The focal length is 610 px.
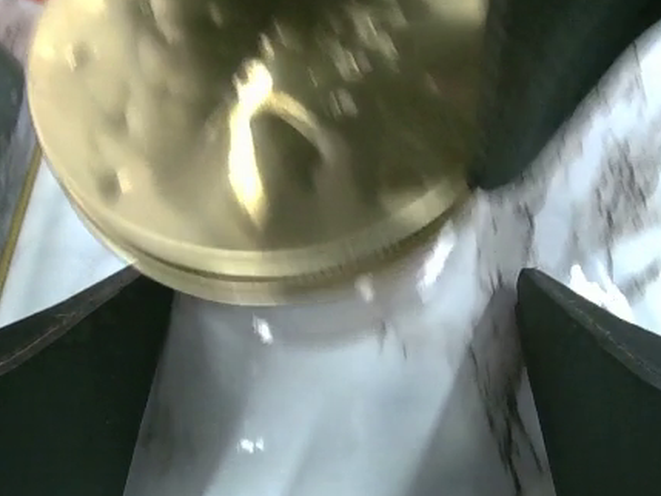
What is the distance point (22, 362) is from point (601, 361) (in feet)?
0.29

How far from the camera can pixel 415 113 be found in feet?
0.30

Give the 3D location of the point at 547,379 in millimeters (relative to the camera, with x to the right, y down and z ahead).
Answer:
(46, 28, 126)

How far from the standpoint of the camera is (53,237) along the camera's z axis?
0.533ft

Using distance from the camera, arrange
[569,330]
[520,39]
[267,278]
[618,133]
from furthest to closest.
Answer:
1. [618,133]
2. [569,330]
3. [267,278]
4. [520,39]

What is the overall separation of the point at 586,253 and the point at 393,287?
0.169ft

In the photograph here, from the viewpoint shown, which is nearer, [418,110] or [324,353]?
[418,110]

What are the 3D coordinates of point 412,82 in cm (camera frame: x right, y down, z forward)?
(1.3, -2.6, 9.3)

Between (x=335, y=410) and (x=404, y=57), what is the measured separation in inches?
3.42

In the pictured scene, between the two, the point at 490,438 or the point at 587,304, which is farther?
the point at 490,438

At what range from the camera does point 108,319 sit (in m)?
0.12

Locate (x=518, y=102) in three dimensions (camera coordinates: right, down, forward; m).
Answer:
(0.023, -0.017, 0.070)

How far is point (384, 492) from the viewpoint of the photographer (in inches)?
5.54

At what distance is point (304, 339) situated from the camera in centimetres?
15.2

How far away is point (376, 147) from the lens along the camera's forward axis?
0.09 meters

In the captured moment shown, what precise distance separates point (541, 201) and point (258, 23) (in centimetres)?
9.5

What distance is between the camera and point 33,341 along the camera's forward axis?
0.10 meters

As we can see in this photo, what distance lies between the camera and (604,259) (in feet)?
0.50

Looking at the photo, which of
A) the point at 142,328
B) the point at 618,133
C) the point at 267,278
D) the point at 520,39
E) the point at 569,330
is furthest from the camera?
the point at 618,133

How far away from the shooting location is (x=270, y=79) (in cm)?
9.5

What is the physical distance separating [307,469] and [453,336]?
0.05 meters

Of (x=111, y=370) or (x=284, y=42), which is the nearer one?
(x=284, y=42)

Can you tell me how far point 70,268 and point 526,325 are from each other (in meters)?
0.12
